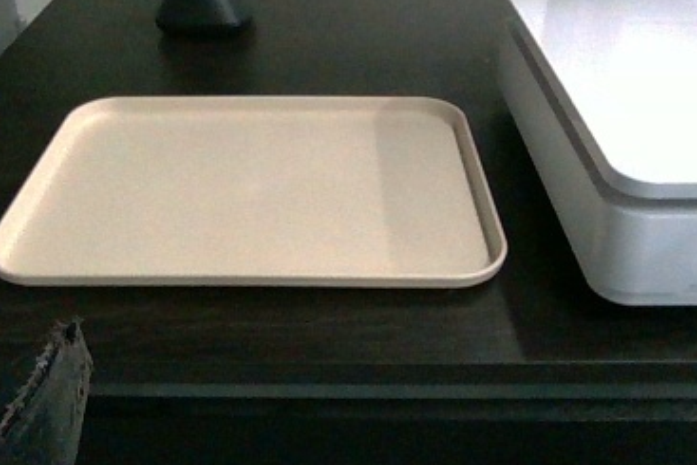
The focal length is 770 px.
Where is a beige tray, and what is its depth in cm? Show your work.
Location: (150, 190)
Edge pixels: (21, 191), (487, 191)
Apparent size = 487 - 21 = 466 px
Physical size ≈ 29.9 cm
Depth = focal length · physical size / apparent size = 770 · 29.9 / 466 = 49.4 cm
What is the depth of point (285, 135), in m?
0.57
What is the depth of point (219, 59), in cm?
69.8
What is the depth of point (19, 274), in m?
0.42
